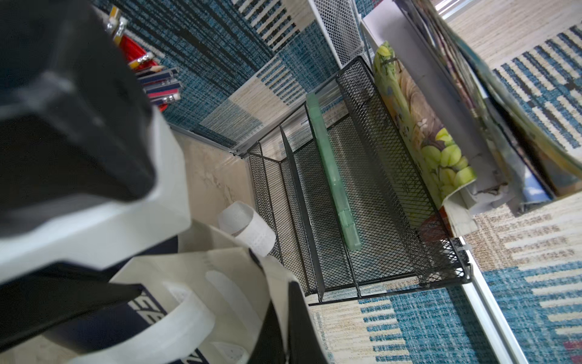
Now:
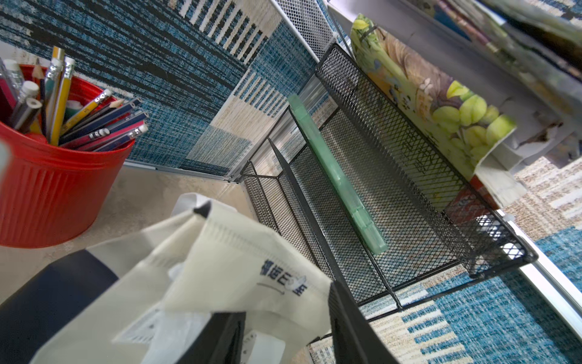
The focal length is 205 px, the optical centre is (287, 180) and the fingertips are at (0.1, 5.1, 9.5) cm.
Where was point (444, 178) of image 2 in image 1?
[421, 202]
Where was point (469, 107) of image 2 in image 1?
[448, 152]
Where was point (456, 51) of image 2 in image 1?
[454, 102]
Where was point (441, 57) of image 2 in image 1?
[440, 104]
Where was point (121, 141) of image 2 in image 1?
[155, 103]
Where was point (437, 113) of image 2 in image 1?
[425, 149]
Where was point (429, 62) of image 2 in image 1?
[429, 106]
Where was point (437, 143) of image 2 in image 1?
[421, 172]
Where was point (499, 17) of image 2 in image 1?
[484, 91]
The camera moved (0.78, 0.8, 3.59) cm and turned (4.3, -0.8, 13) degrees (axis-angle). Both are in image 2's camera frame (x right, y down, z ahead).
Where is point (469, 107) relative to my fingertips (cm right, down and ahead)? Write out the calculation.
Match in image 1: (448, 152)
Lens distortion: small
Corrected for the turn = (448, 152) rotated by (-4.3, 0.8, -13) degrees = (442, 132)
Shift in x = 442 - 469 = -27 px
Pixels from centre = 442 - 287 = 155 px
Depth = (focal length · move right - pixels from centre · move ahead) / shift = (205 · 0.78 - 155 · 3.59) / (-27) = (159.9 - 556.45) / (-27) = -396.55 / (-27) = 14.7 cm
Right of the camera ≈ 13.1 cm
Down from the camera ≈ -4.9 cm
Offset = (right, down, depth) - fingertips = (13.1, -4.9, 14.7) - (0.1, 5.1, 9.5) = (13.0, -10.0, 5.2) cm
Between the fingers? no
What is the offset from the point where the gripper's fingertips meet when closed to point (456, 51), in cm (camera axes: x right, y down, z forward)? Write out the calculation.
Match in image 1: (454, 102)
Lens distortion: small
Corrected for the turn = (454, 102) rotated by (-4.3, 0.8, -13) degrees = (434, 84)
Shift in y = 84 - 51 = 33 px
Pixels from centre = 84 - 180 = -96 px
Depth = (focal length · move down - pixels from centre · move ahead) / shift = (205 · 0.8 - (-96) · 3.59) / 33 = (164 - (-344.64)) / 33 = 508.64 / 33 = 15.4 cm
Right of the camera ≈ 12.8 cm
Down from the camera ≈ -9.0 cm
Offset = (right, down, depth) - fingertips = (12.8, -9.0, 15.4) - (0.1, 5.1, 9.5) = (12.7, -14.1, 5.9) cm
Between the fingers? no
